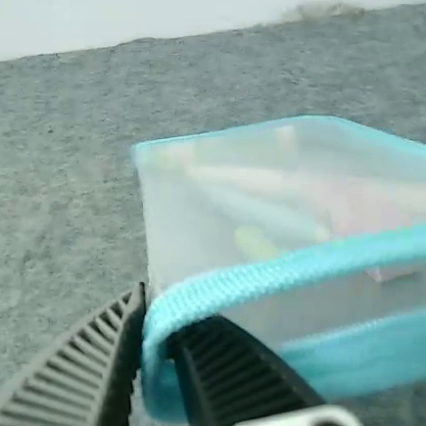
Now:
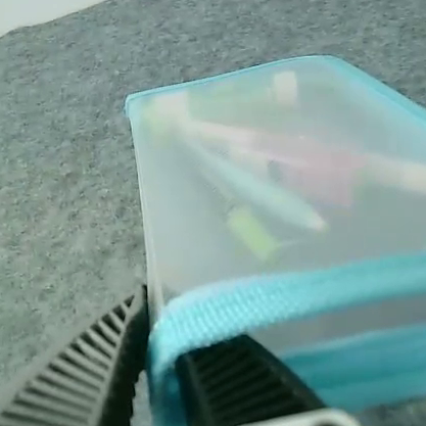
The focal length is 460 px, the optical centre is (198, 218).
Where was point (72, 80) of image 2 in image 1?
[189, 97]
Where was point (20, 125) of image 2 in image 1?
[134, 128]
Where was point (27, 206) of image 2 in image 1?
[129, 205]
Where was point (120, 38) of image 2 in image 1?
[242, 68]
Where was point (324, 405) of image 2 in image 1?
on the gripper
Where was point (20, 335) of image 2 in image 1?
hidden
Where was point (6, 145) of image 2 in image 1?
[118, 143]
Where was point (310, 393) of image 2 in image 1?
on the gripper
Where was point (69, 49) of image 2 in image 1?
[192, 68]
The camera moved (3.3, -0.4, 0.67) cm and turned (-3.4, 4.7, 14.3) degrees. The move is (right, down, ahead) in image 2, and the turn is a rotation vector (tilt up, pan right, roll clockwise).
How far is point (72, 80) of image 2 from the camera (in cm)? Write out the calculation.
Same point in image 1: (189, 97)
Lens distortion: small
Corrected for the turn = (189, 97) rotated by (3.4, -4.7, -14.3) degrees = (117, 77)
Shift in x = 117 - 72 = 45 px
Pixels from centre = 117 - 198 = -81 px
Depth = (focal length * move right - pixels from centre * move ahead) / shift = (460 * 3.3 - (-81) * 0.67) / 45 = (1518 - (-54.27)) / 45 = 1572.27 / 45 = 34.9 cm
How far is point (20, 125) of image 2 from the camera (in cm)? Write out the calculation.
Same point in image 1: (134, 128)
Lens distortion: small
Corrected for the turn = (134, 128) rotated by (3.4, -4.7, -14.3) degrees = (70, 122)
Shift in x = 70 - 20 = 50 px
Pixels from centre = 70 - 198 = -128 px
Depth = (focal length * move right - pixels from centre * move ahead) / shift = (460 * 3.3 - (-128) * 0.67) / 50 = (1518 - (-85.76)) / 50 = 1603.76 / 50 = 32.1 cm
